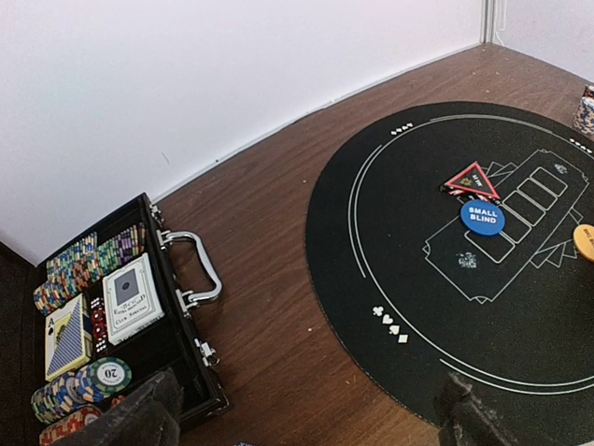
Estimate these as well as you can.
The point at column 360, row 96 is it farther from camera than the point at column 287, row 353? Yes
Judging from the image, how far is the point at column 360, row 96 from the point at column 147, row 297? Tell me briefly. Roughly 45.1 cm in a straight line.
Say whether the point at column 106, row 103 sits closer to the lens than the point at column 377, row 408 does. No
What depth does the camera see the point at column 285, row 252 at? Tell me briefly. I'd say 31.4 cm.
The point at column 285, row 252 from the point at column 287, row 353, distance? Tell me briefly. I'd say 10.5 cm.
